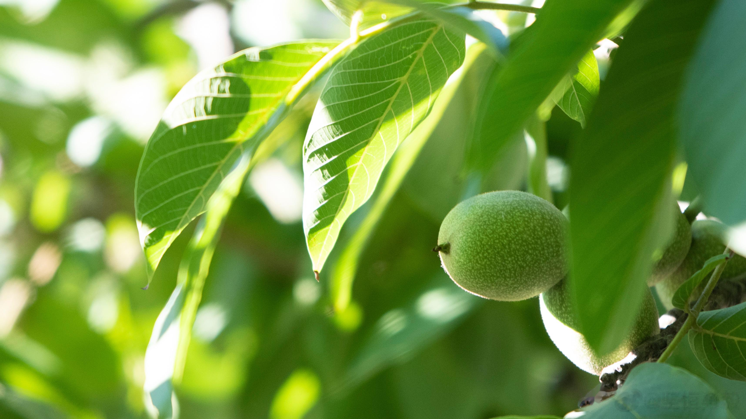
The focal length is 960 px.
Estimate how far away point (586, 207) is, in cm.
25.3
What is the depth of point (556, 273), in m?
0.36
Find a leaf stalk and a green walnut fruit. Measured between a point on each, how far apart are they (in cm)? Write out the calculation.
Leaf stalk: pixel (696, 307), depth ~ 33.9 cm
Green walnut fruit: pixel (504, 244), depth ~ 35.6 cm
Difference across the image ~ 6.9 cm
Depth difference = 35.6 - 33.9 = 1.7 cm
Total distance = sqrt(difference across the image**2 + depth difference**2) = sqrt(6.9**2 + 1.7**2) = 7.1 cm
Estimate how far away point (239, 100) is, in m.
0.34
